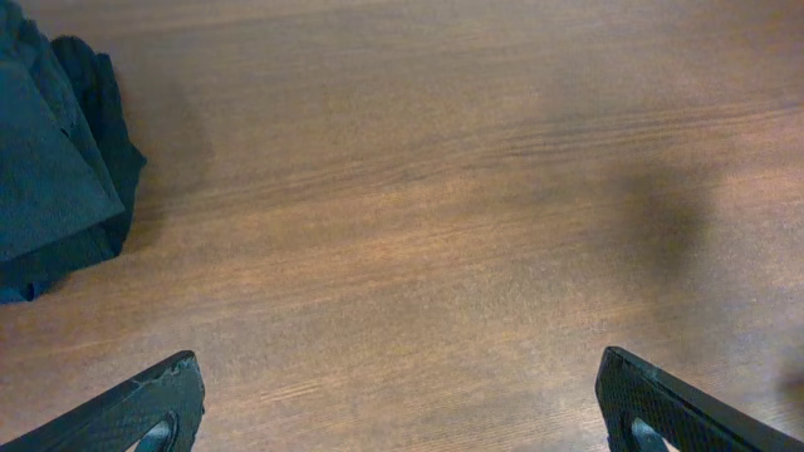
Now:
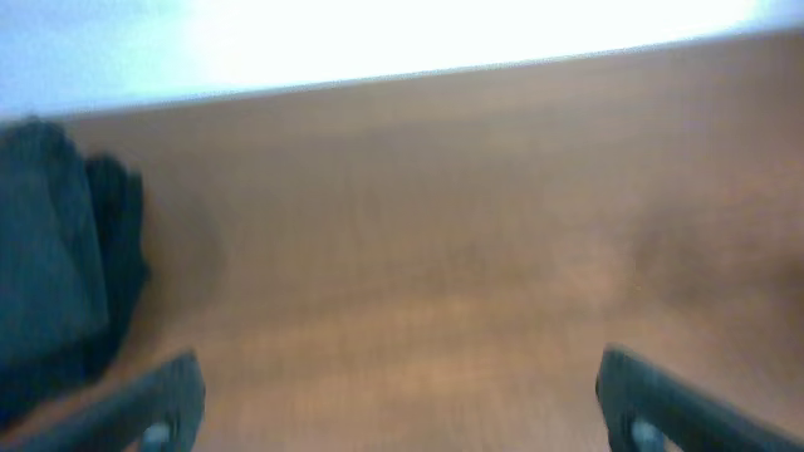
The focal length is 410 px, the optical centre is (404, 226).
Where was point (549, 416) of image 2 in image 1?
[479, 280]
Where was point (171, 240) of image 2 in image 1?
[155, 127]
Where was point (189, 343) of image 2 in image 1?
[189, 222]
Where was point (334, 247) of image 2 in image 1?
[310, 138]
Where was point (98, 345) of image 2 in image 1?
[114, 224]
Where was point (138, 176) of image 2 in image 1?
[106, 56]
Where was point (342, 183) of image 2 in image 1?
[314, 72]
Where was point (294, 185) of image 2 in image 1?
[267, 72]
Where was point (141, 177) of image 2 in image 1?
[108, 58]
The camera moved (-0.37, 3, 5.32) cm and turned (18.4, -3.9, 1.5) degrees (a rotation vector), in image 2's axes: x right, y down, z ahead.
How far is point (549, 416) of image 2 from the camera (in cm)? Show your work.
Same point in image 1: (479, 280)
Lens distortion: small
Without the rotation = (479, 280) rotated by (-18.4, 3.9, -1.5) degrees = (521, 425)
Parallax in x = 521 - 549 = -28 px
Pixels from centre = 521 - 404 = 117 px
Depth = (focal length * move right - pixels from centre * move ahead) / parallax = (410 * (-0.37) - 117 * 5.32) / (-28) = (-151.7 - 622.44) / (-28) = -774.14 / (-28) = 27.6 cm
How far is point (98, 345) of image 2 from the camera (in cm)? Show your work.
Same point in image 1: (114, 224)
Lens distortion: small
Without the rotation = (114, 224) rotated by (-18.4, 3.9, -1.5) degrees = (142, 365)
Parallax in x = 142 - 98 = 44 px
Pixels from centre = 142 - 404 = -262 px
Depth = (focal length * move right - pixels from centre * move ahead) / parallax = (410 * (-0.37) - (-262) * 5.32) / 44 = (-151.7 - (-1393.84)) / 44 = 1242.14 / 44 = 28.2 cm
